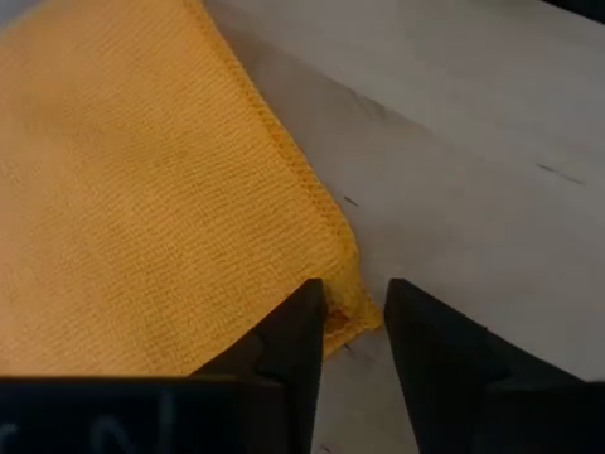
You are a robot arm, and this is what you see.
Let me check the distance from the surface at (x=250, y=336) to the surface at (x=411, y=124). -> 0.06 m
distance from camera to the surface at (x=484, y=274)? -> 0.09 m
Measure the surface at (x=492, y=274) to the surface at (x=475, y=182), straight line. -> 0.02 m
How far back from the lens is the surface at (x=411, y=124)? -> 0.10 m
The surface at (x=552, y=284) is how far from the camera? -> 0.09 m
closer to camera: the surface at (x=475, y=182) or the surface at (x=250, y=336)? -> the surface at (x=250, y=336)
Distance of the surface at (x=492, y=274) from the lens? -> 0.09 m
